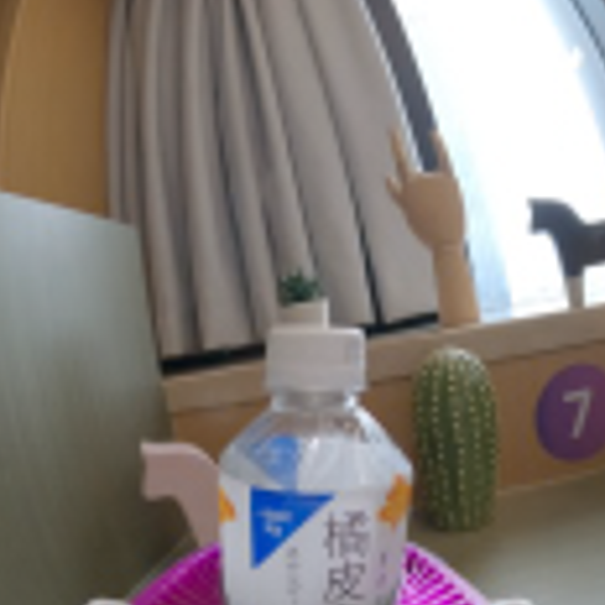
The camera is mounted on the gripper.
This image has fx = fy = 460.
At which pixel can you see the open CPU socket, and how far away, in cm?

I'd need a view that shows the open CPU socket, and this one doesn't.

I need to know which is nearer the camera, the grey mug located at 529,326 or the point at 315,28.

I can't spot any grey mug.

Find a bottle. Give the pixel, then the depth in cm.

325,550, 9 centimeters

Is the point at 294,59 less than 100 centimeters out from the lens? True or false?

True

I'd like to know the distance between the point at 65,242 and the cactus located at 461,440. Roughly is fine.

Just about 43 centimeters.

